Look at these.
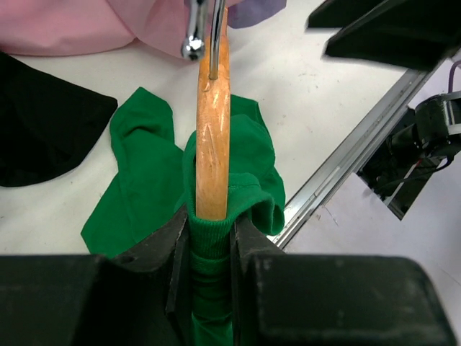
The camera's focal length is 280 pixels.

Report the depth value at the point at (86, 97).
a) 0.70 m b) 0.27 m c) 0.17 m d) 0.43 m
d
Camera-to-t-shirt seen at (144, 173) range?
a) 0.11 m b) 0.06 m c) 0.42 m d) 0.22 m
c
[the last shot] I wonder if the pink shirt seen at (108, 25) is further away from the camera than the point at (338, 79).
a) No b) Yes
a
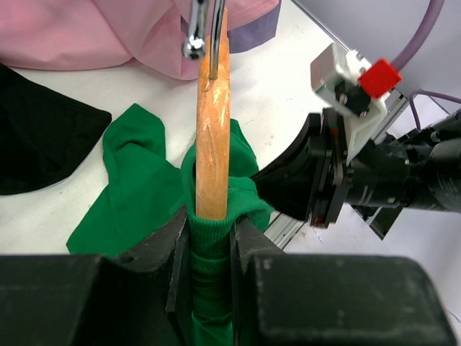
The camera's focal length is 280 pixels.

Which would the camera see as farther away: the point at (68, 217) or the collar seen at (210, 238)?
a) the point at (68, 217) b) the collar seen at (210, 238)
a
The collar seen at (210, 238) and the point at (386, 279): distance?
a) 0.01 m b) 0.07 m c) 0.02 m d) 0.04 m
b
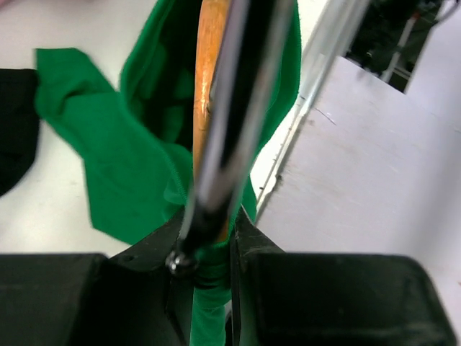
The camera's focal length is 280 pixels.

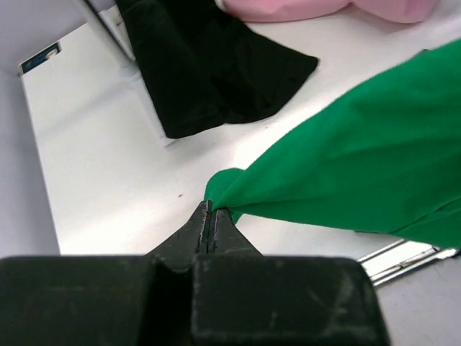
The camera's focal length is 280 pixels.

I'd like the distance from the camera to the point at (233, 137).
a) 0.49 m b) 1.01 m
a
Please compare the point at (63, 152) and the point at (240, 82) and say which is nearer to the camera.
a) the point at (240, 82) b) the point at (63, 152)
a
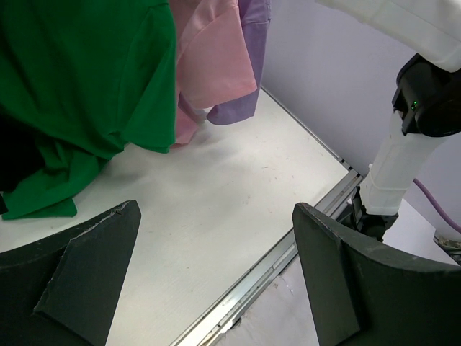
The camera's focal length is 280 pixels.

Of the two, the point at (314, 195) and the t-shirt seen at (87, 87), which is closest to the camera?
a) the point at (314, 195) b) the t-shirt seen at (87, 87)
b
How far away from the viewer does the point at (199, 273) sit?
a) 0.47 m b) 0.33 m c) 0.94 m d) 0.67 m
a
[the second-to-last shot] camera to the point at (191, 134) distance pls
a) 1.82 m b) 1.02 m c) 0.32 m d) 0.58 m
c
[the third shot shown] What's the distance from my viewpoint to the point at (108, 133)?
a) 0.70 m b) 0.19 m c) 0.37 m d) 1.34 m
c
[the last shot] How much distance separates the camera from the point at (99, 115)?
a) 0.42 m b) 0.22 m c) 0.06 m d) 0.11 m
a
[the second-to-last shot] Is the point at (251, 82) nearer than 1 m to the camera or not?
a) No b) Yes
b
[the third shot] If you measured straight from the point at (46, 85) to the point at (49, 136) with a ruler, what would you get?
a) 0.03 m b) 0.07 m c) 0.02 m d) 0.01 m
b
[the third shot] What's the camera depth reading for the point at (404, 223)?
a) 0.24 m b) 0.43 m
b
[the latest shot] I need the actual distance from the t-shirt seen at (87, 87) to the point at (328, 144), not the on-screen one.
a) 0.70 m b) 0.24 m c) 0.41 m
a
